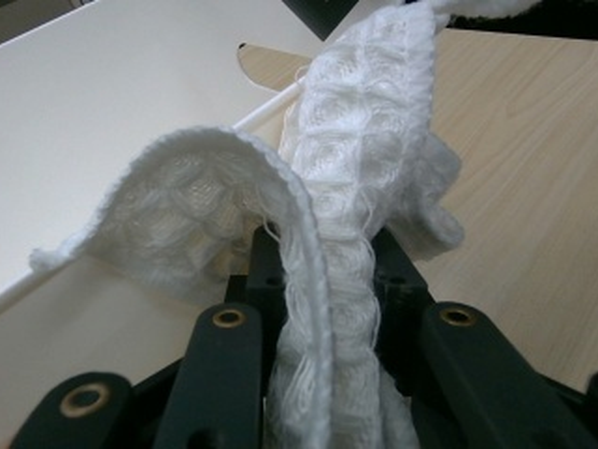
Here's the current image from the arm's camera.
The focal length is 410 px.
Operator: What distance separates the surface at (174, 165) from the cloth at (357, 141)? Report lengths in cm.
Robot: Approx. 4.3 centimetres
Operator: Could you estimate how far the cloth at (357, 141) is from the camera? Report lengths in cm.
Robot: Approx. 9.2 centimetres
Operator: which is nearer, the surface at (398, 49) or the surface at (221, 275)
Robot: The surface at (398, 49)
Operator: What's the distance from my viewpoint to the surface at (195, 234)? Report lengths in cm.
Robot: Approx. 11.0 centimetres
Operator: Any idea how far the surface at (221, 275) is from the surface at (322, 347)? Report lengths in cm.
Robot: Approx. 6.1 centimetres
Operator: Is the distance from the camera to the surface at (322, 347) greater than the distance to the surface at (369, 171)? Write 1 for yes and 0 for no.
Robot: 0
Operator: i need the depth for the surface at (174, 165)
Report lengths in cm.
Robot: Approx. 9.5 centimetres
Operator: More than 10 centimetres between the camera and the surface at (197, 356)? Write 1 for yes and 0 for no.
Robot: 0
